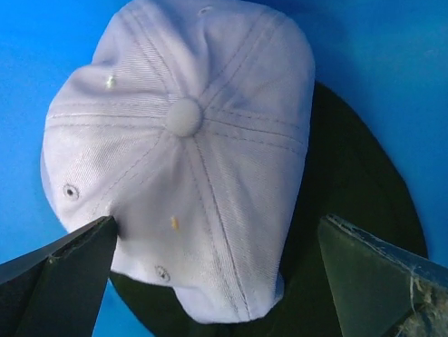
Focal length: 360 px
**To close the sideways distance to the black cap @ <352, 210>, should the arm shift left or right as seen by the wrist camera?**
right

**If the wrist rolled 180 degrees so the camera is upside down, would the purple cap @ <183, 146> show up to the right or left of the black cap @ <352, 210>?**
right

